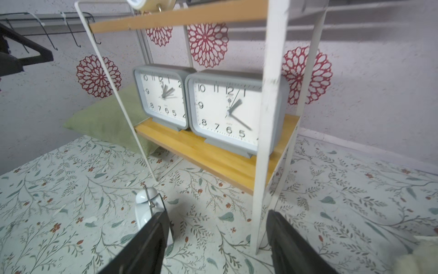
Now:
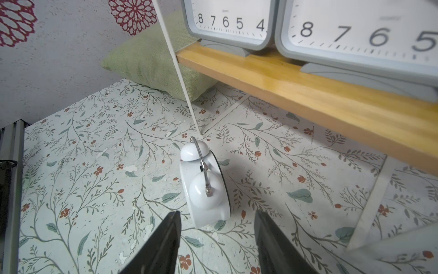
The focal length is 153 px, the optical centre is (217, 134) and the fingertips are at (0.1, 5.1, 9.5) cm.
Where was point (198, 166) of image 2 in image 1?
[148, 206]
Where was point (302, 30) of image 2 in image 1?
[202, 122]
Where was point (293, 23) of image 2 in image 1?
[198, 118]
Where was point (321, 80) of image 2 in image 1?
[212, 147]
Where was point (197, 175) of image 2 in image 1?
[146, 211]
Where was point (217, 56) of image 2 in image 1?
[162, 130]
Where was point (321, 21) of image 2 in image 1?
[208, 120]
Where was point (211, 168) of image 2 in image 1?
[157, 205]
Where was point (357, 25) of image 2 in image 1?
[221, 124]
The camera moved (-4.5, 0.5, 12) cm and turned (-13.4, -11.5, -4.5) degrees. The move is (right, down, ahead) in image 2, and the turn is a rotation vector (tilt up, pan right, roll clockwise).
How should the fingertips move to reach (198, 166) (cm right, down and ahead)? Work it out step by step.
Same point in image 1: (148, 206)
Lens distortion: small
Without the rotation = (148, 206) rotated by (13.4, 11.5, 4.5) degrees = (182, 159)
Parallax in x = 182 - 198 = -16 px
Pixels from centre = 182 - 217 = -35 px
Depth = (focal length * move right - pixels from centre * move ahead) / parallax = (153 * (-4.5) - (-35) * 12) / (-16) = (-688.5 - (-420)) / (-16) = -268.5 / (-16) = 16.8 cm
Right of the camera: about -2.1 cm
Down from the camera: about 3.3 cm
From the fingertips = (right, down, depth) - fingertips = (-2.1, 3.3, 16.8) - (0.1, 5.1, 9.5) = (-2.2, -1.8, 7.3) cm
Between the fingers? no
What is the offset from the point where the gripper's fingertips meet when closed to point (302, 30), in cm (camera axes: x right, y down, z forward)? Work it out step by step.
Same point in image 1: (202, 122)
Lens distortion: small
Without the rotation = (202, 122) rotated by (13.4, 11.5, 4.5) degrees = (235, 85)
Parallax in x = 235 - 302 = -67 px
Pixels from centre = 235 - 217 = 18 px
Depth = (focal length * move right - pixels from centre * move ahead) / parallax = (153 * (-4.5) - 18 * 12) / (-67) = (-688.5 - 216) / (-67) = -904.5 / (-67) = 13.5 cm
Right of the camera: about 7.5 cm
Down from the camera: about -8.6 cm
From the fingertips = (right, down, depth) - fingertips = (7.5, -8.6, 13.5) - (0.1, 5.1, 9.5) = (7.4, -13.7, 4.0) cm
Between the fingers? no
